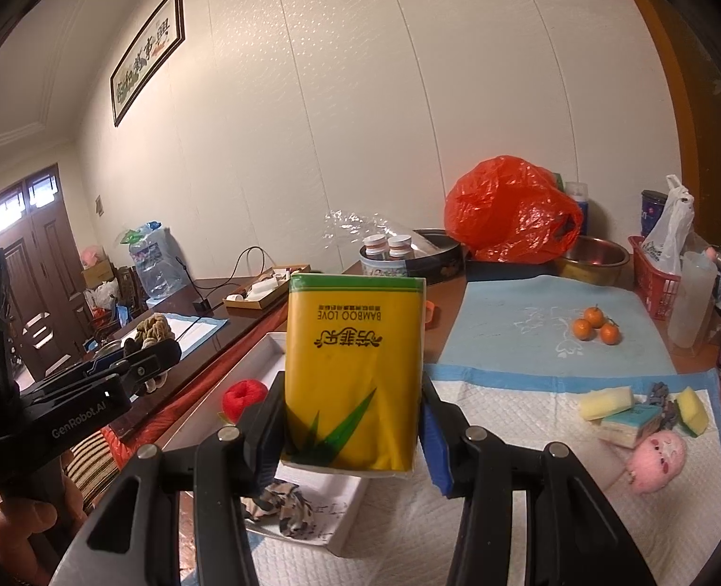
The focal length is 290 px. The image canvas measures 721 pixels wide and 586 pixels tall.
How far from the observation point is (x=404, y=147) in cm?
75.3

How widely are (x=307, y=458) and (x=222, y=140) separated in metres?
1.286

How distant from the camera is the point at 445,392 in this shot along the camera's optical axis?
0.342 metres

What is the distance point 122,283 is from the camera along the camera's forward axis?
2.183 meters

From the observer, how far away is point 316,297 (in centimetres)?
10.5

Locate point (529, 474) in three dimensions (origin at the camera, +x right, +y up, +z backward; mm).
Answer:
(48, -51, -60)

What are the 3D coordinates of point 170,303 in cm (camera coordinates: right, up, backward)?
(-90.6, -4.5, -118.0)

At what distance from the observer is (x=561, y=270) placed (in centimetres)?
47.5

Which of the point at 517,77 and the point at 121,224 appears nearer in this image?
the point at 517,77

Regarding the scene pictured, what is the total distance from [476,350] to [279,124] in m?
0.943

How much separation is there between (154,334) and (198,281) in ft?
4.854

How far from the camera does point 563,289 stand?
46.0 cm

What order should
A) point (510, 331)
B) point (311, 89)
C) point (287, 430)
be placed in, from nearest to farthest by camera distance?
point (287, 430), point (510, 331), point (311, 89)

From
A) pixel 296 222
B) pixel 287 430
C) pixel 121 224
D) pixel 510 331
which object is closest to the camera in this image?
pixel 287 430

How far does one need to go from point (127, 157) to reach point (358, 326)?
230.2 centimetres

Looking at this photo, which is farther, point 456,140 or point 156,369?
point 456,140

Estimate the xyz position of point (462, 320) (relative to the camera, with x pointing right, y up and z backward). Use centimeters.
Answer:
(17.8, -4.8, -48.4)

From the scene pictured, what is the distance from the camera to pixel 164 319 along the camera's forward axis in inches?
6.73

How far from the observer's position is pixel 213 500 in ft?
0.155

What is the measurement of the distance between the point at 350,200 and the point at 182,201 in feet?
3.312

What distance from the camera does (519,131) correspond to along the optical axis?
59.3 cm

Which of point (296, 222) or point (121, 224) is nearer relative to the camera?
point (296, 222)

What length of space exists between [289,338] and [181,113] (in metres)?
1.541
